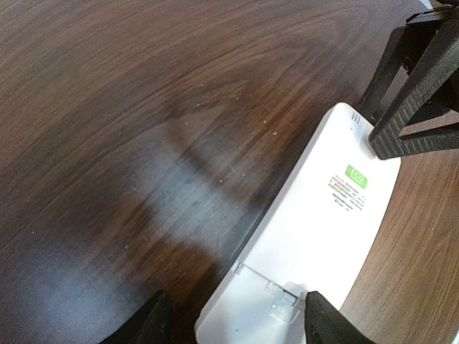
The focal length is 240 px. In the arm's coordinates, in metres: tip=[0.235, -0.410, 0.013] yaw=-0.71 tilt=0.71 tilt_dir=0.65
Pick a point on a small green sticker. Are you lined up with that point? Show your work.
Small green sticker: pixel (353, 173)
Where the gripper would land, going straight down: (238, 304)
Error right in the image ≈ 0.055 m
Error up in the image ≈ 0.058 m
Image right, in the arm's axes = (cos(yaw), sin(yaw)) = (cos(-0.71), sin(-0.71)) = (0.758, -0.652)
Image up, in the arm's axes = (-sin(yaw), cos(yaw)) = (0.652, 0.758)
Move = error right × image right + error up × image up = 0.055 × (0.758, -0.652) + 0.058 × (0.652, 0.758) = (0.080, 0.008) m
Target = tip + move = (0.235, -0.410) + (0.080, 0.008) = (0.315, -0.402) m
Distance to move = √(0.080² + 0.008²) = 0.080 m
Lined up (within 0.02 m)? 0.080 ≥ 0.02, so no
